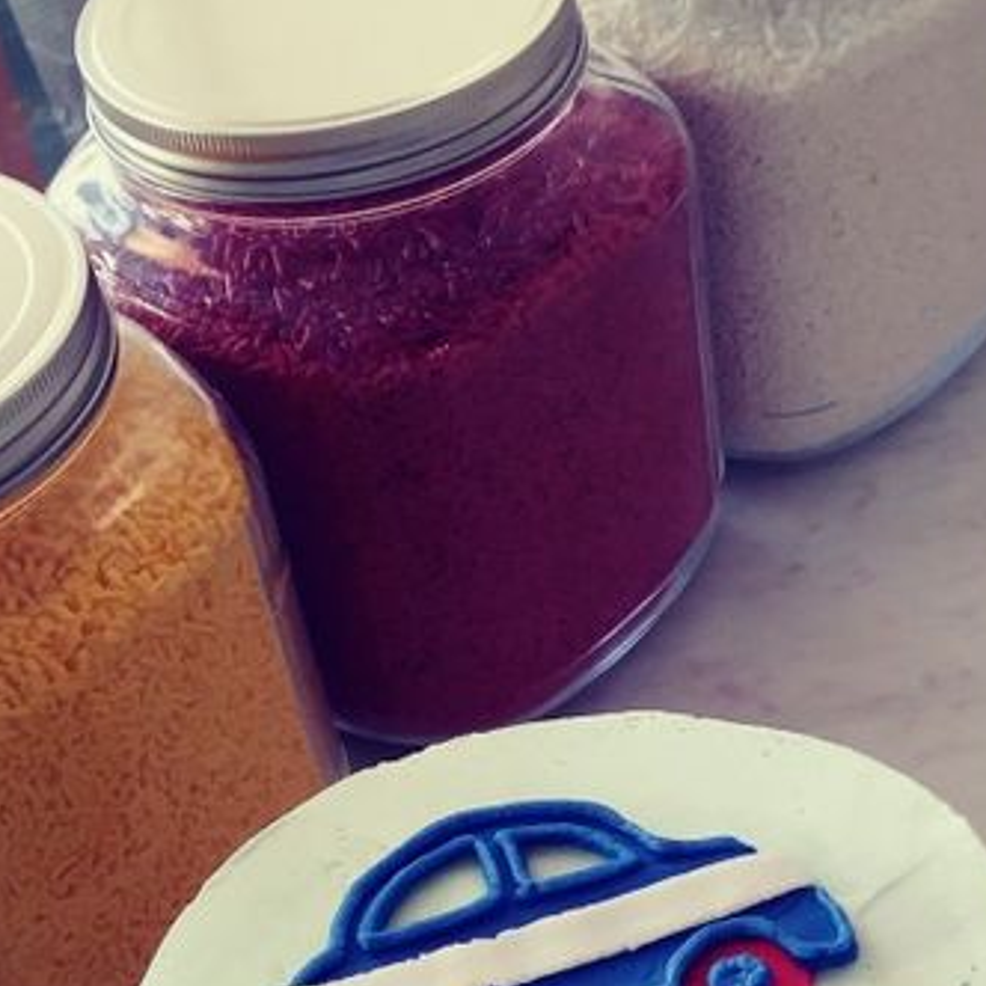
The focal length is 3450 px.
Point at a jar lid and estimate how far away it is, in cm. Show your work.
Pixel: (328, 43)
Edges: (84, 78), (577, 7)
Span in the image = sqrt((577 - 84)^2 + (78 - 7)^2) = 498 px
Real span: about 11.2 cm
Distance from the camera = focal length * real span / span in the image = 3450 * 11.2 / 498 = 77.6 cm
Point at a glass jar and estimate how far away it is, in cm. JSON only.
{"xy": [411, 280], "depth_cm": 77.6}
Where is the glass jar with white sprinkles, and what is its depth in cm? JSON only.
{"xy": [809, 19], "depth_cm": 84.2}
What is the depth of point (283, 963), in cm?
69.1
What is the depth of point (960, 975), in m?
0.674
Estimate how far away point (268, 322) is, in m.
0.776
